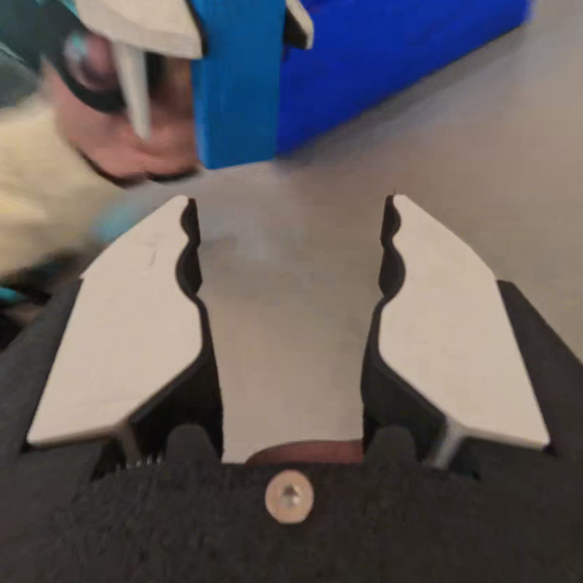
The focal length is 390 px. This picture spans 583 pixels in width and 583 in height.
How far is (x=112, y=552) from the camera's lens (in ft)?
0.164

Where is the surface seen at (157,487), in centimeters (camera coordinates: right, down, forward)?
(-1.7, 2.4, 5.5)

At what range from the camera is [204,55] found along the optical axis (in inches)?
4.07

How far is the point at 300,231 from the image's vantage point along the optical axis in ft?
0.970

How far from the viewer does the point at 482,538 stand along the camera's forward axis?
51mm

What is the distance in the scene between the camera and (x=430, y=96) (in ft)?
1.044

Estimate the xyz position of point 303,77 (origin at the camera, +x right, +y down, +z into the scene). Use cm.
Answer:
(1.0, -17.2, 28.6)

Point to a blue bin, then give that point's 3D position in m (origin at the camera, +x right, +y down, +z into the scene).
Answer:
(408,14), at (0.092, -0.218, 0.272)

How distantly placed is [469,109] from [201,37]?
0.884 ft

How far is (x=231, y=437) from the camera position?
0.236m

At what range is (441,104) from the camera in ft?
1.009

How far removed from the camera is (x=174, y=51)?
0.105 metres
